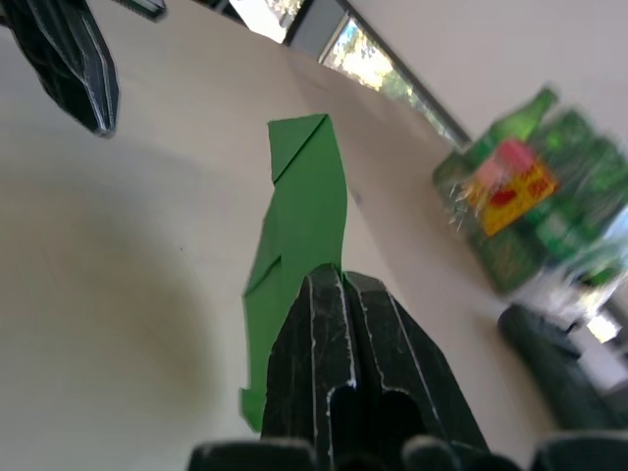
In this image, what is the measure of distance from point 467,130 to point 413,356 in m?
0.700

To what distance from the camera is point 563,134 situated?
0.398 metres

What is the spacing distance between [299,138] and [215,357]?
0.117 metres

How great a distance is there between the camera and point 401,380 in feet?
0.194

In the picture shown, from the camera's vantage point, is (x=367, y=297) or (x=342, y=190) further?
(x=342, y=190)

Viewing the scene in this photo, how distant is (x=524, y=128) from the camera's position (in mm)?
430

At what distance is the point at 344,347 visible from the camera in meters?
0.063

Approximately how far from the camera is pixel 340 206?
0.350 ft

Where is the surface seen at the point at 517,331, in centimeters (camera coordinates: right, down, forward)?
(18.7, 9.0, 35.0)

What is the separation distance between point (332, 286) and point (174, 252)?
0.167m

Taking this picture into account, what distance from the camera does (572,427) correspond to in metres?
0.298

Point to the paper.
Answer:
[304,216]

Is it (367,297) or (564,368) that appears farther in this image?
(564,368)

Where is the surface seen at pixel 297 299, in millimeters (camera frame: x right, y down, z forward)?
(-3, 13, 76)

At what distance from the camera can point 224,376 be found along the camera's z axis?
0.186 meters

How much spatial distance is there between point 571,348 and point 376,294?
1.207ft

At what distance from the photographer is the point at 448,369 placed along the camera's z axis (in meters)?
0.063

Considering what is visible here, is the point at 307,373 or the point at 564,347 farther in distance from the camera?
the point at 564,347
